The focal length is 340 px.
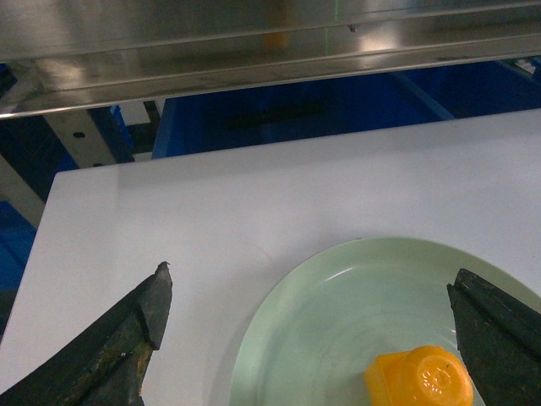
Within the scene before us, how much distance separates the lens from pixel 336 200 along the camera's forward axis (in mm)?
255

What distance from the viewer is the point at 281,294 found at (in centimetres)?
19.3

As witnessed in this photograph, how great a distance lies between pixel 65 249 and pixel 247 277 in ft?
0.425

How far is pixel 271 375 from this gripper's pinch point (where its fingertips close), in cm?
9.9

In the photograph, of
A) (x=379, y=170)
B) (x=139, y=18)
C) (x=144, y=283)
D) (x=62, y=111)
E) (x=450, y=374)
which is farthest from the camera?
(x=379, y=170)

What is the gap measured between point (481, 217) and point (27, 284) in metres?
0.313

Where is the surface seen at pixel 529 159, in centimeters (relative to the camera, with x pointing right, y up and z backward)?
(20.8, 4.3, -28.0)

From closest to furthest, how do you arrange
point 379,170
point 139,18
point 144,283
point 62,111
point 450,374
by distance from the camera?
point 144,283 < point 450,374 < point 139,18 < point 62,111 < point 379,170

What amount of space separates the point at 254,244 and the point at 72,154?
0.260m

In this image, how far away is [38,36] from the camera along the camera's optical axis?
177 mm

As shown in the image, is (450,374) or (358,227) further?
(358,227)

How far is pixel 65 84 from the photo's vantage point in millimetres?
214

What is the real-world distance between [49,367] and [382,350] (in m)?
0.163

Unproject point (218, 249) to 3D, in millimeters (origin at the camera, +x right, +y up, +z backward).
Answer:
(-40, -26, -230)

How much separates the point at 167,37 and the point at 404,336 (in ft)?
0.694

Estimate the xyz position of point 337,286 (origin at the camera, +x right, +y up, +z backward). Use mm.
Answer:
(36, -45, -205)

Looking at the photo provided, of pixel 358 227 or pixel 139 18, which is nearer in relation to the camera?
pixel 139 18

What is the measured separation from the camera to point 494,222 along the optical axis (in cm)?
24.2

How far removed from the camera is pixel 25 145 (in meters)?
0.388

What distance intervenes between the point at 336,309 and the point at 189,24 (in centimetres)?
17.9

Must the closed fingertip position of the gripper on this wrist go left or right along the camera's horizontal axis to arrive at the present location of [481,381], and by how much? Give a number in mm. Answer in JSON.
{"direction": "right", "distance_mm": 40}

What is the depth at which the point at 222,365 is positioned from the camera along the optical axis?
0.185 metres

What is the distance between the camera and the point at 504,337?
8.1cm

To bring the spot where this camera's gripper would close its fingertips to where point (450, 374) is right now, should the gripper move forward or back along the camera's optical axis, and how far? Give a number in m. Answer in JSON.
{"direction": "forward", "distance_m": 0.024}

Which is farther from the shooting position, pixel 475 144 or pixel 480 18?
pixel 475 144

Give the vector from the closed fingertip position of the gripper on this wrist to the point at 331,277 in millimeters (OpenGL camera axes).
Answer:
(24, -17, -108)

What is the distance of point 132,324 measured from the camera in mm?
79
